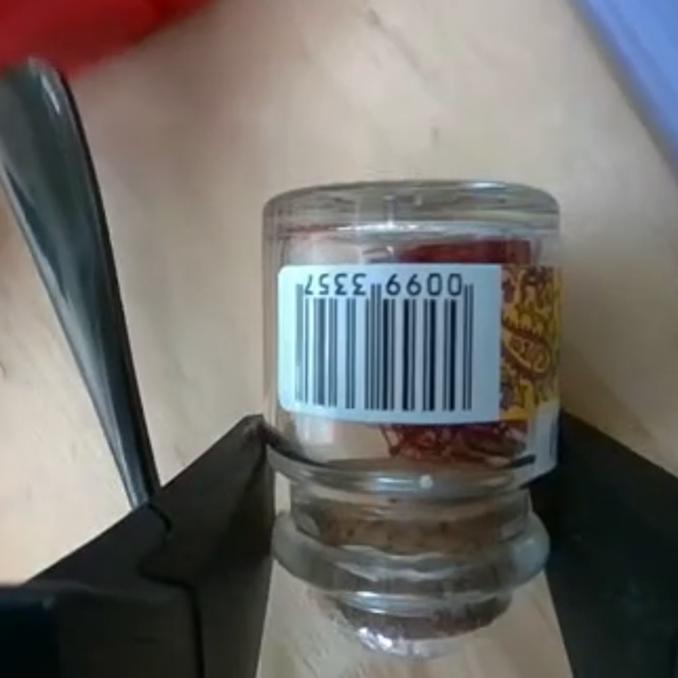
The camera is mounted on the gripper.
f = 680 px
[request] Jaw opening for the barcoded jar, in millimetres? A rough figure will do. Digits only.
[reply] 36
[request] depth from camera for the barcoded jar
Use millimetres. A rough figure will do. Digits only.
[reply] 77
